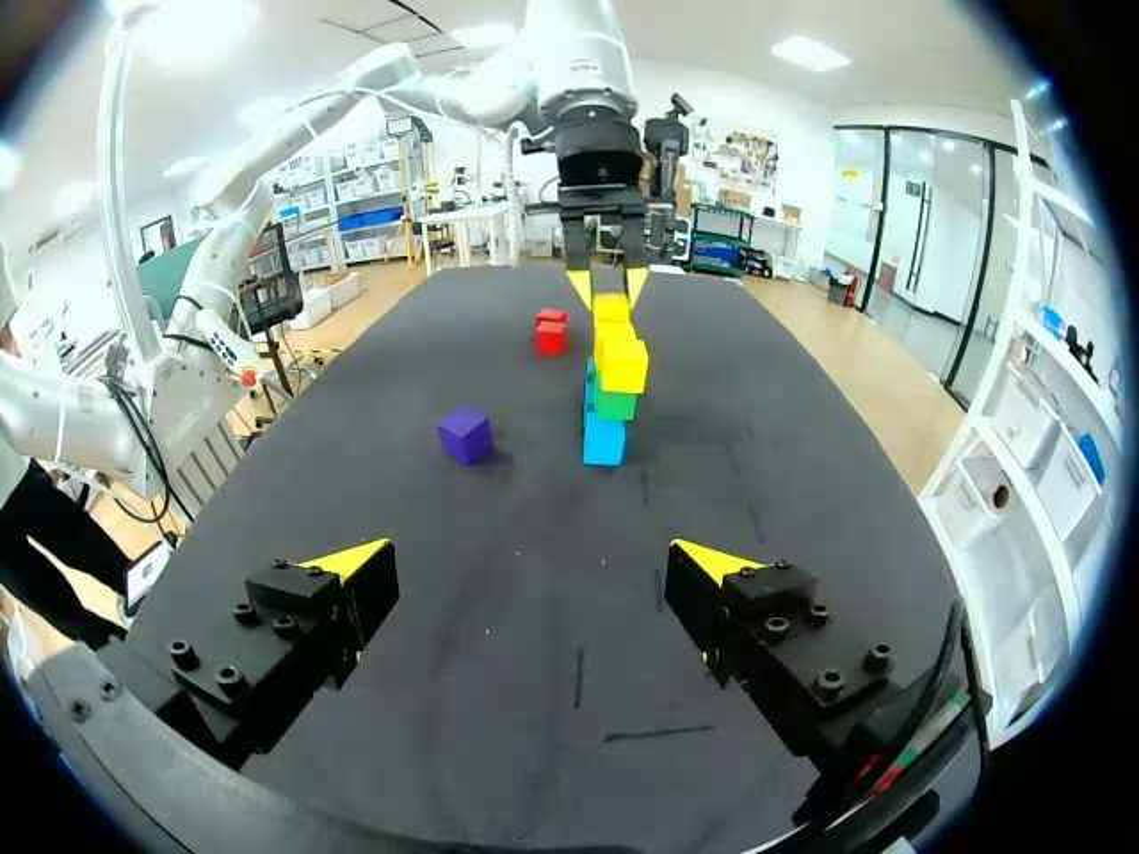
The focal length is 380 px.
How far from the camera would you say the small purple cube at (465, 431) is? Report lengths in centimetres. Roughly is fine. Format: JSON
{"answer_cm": 28}

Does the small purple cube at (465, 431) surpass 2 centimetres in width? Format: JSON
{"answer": true}

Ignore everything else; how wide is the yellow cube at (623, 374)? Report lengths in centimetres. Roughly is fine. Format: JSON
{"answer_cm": 3}

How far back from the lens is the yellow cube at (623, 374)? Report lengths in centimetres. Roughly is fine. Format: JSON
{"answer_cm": 26}

